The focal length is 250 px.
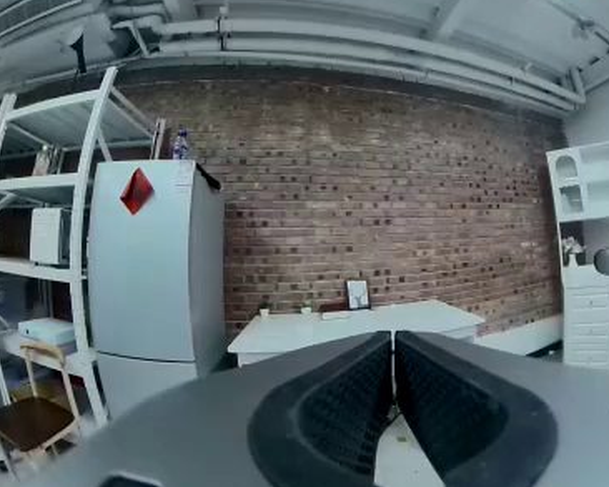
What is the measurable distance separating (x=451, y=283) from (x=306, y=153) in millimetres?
1416

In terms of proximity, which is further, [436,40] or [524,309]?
[524,309]

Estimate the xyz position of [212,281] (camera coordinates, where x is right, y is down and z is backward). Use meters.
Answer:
(-0.490, 0.203, -1.389)

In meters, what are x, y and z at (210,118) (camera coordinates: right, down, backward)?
(-0.700, -0.843, -1.699)

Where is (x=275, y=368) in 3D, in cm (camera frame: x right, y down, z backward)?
(-1.2, 4.4, -8.9)

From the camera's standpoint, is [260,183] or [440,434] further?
[260,183]

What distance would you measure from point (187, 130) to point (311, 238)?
3.794ft

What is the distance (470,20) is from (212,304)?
2663mm

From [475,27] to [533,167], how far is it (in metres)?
1.43

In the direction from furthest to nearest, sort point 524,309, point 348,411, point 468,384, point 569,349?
point 524,309 > point 569,349 > point 348,411 > point 468,384

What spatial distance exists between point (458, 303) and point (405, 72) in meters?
1.85

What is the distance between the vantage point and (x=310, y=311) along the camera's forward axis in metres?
1.61

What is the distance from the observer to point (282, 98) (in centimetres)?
169.8

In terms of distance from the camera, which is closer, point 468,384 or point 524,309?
point 468,384

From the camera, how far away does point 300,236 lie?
1.67m

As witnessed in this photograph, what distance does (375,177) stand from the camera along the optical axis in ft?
5.48

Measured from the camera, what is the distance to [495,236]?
1642 mm

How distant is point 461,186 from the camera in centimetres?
165.8

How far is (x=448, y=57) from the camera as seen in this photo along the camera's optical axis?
1291 mm

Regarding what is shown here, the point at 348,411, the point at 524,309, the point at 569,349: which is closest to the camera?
the point at 348,411

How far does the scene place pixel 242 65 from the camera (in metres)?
1.71

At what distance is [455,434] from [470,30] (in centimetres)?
250.4

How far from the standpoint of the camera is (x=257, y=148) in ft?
5.54
